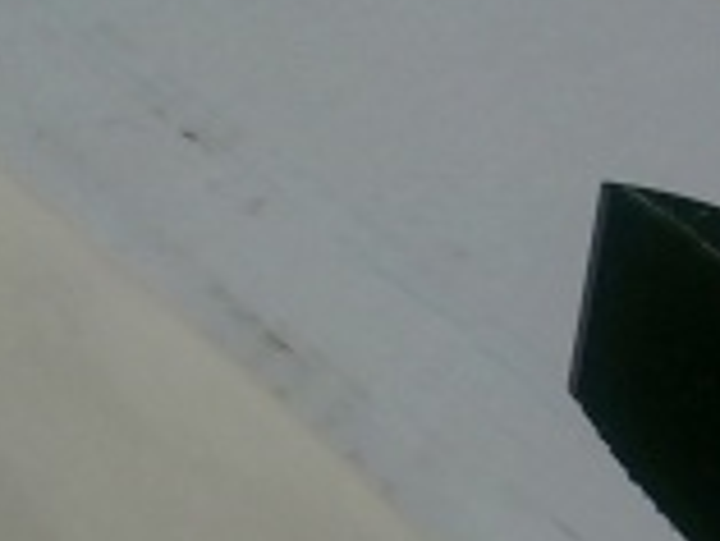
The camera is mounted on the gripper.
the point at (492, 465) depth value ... 22.5 centimetres.
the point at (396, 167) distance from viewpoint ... 27.4 centimetres.
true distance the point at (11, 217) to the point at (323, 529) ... 10.4 centimetres.
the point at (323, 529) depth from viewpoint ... 20.5 centimetres.
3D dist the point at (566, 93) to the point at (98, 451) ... 17.7 centimetres.
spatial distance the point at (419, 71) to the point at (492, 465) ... 12.5 centimetres.
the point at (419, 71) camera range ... 30.0 centimetres.
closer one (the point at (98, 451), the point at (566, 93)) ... The point at (98, 451).
